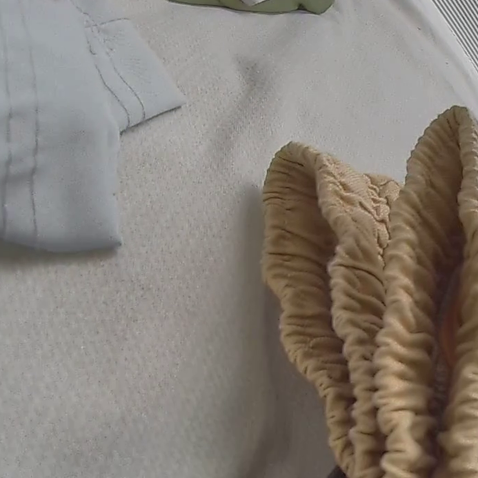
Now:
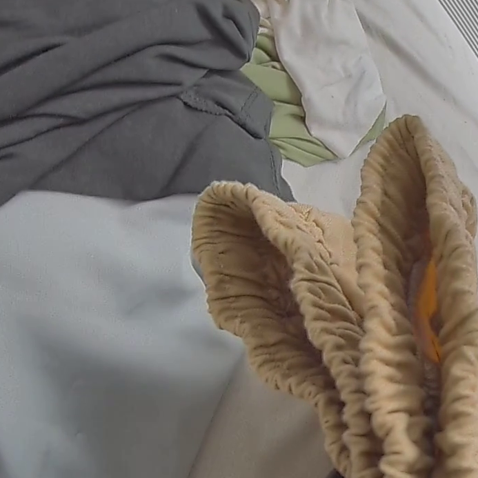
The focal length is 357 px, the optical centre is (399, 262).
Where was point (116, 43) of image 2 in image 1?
out of view
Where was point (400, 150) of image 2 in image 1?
moved
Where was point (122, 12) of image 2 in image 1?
out of view
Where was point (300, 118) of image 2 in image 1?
out of view
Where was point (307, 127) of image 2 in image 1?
out of view
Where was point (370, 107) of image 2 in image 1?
out of view
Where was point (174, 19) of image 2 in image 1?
out of view
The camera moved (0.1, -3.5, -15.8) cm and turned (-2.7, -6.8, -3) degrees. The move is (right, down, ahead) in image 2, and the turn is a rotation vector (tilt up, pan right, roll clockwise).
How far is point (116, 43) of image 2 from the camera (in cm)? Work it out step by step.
Match in image 1: out of view, so can't triangulate
Estimated depth ≈ 10.8 cm
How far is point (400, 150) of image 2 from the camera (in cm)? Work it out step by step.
Match in image 1: it moved, so can't triangulate
Estimated depth ≈ 8.3 cm
